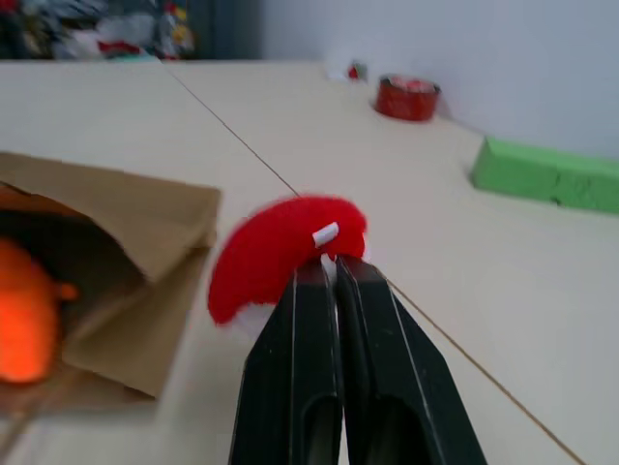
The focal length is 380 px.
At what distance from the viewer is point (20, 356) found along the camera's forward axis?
0.591 feet

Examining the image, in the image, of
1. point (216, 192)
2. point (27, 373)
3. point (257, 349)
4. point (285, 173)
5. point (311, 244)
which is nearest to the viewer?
point (257, 349)

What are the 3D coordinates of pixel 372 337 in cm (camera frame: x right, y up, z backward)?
(1.1, -1.8, -6.4)

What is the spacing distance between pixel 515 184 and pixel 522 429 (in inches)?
12.76

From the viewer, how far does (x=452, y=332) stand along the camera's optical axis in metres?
0.267

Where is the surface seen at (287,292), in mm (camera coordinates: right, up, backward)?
(-3, -12, -75)

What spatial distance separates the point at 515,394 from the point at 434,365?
214mm

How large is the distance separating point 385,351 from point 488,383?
0.213 m

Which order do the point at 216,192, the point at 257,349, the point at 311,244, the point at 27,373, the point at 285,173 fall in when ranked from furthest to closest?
the point at 285,173 > the point at 216,192 > the point at 27,373 > the point at 311,244 > the point at 257,349

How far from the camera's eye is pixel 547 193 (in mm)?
456

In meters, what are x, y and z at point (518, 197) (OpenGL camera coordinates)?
(0.261, 0.043, -0.461)

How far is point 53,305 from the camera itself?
203mm

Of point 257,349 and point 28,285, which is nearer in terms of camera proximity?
point 257,349

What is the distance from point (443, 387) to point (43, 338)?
0.201 meters

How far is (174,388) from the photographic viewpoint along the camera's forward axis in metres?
0.204

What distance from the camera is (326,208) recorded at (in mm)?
102

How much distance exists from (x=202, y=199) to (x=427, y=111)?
51.6cm

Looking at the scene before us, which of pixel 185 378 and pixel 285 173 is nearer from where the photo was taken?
pixel 185 378

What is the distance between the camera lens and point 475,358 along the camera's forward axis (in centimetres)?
24.9

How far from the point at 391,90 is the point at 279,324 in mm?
650

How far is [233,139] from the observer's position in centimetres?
48.8

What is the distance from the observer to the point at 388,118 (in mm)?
670

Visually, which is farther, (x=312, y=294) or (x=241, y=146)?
(x=241, y=146)
